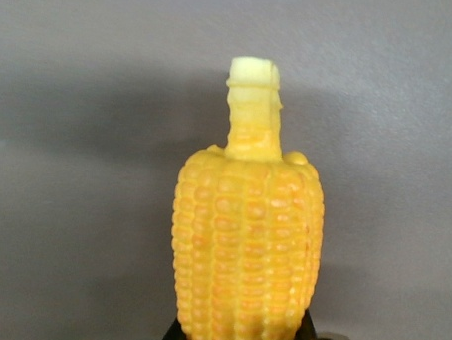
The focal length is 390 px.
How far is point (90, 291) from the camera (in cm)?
17.0
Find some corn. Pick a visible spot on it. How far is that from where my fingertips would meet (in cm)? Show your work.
Where the fingertips would meet: pixel (246, 313), depth ≈ 16.4 cm
Corn: pixel (248, 200), depth ≈ 11.1 cm
Forward = object depth - fingertip depth = 11.1 - 16.4 = -5.3 cm
Right of the fingertips ≈ 0.4 cm
Down from the fingertips ≈ -5.2 cm
Total distance = √(forward² + right² + down²) = √((-5.3)² + 0.4² + (-5.2)²) = 7.4 cm
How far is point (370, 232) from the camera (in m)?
0.166
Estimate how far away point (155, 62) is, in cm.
15.3
